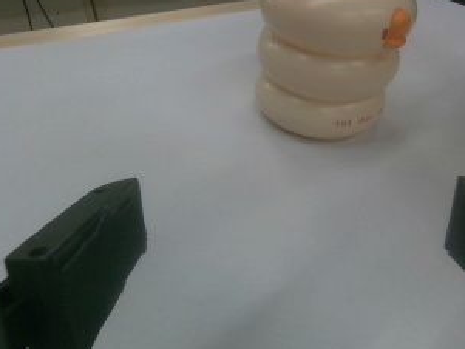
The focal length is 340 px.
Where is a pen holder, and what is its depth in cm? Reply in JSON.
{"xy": [336, 30], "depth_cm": 19.3}
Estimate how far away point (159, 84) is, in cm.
29.5
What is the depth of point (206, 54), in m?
0.344
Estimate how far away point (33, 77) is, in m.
0.288
